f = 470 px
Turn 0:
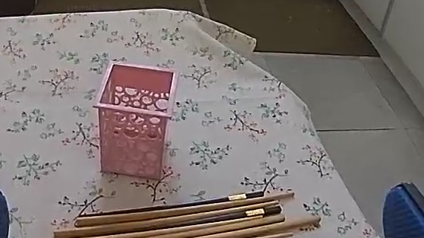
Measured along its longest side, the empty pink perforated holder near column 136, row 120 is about 12.4 centimeters.
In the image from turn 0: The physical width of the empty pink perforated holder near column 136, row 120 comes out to 7.2 centimeters.
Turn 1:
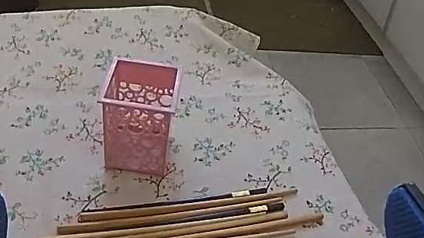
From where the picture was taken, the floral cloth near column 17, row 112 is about 56.4 centimeters away.
